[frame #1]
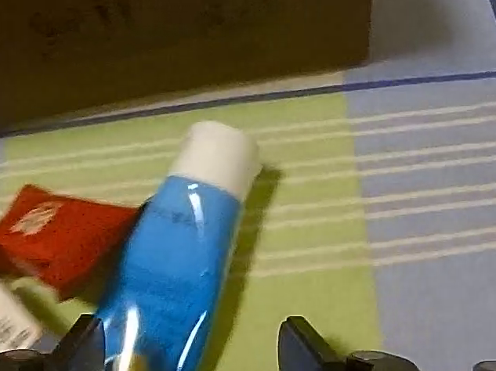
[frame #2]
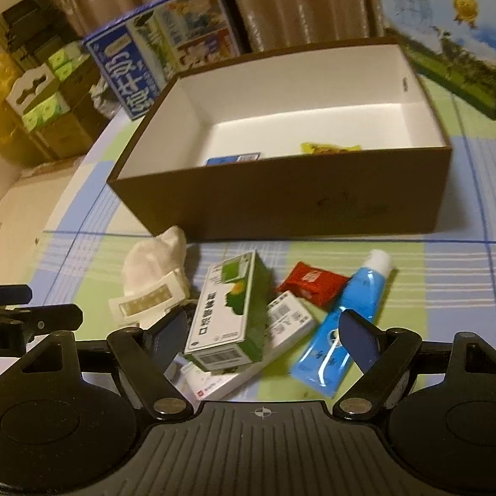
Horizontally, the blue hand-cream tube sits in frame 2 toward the right.
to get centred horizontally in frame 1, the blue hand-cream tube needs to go right.
